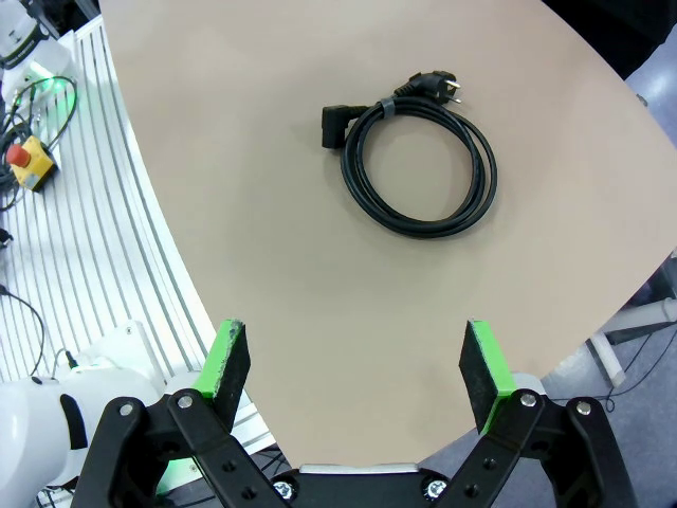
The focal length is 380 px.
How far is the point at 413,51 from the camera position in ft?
1.32

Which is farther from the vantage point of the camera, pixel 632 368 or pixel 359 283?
pixel 632 368

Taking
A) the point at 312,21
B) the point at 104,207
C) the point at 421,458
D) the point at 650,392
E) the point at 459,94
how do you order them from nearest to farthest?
the point at 421,458, the point at 459,94, the point at 312,21, the point at 104,207, the point at 650,392

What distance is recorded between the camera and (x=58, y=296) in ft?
1.72

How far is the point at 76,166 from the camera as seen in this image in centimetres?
57.9

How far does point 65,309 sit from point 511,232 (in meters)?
0.66

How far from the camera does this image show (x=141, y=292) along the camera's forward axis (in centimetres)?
51.1

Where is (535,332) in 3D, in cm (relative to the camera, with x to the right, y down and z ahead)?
(18.4, 6.5, 32.3)

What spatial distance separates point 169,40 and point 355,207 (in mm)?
379

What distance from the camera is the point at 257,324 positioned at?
0.34 metres

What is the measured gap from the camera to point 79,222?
0.55m

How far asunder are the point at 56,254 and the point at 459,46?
0.71 m

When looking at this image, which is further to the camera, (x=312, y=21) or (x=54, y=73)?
(x=54, y=73)

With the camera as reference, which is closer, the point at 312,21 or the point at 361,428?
the point at 361,428

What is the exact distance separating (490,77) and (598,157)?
0.16m

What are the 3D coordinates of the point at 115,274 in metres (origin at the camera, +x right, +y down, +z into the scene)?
(-0.347, 0.017, 0.521)

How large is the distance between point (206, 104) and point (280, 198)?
163 mm

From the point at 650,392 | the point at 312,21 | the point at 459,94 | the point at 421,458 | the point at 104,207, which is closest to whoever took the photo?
the point at 421,458

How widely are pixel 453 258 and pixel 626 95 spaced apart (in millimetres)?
356

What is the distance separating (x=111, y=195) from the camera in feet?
1.82

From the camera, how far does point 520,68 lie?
0.39m

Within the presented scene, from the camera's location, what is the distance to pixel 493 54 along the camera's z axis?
0.40 meters

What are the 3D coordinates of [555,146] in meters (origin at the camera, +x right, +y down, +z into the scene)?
(0.238, -0.129, 0.362)
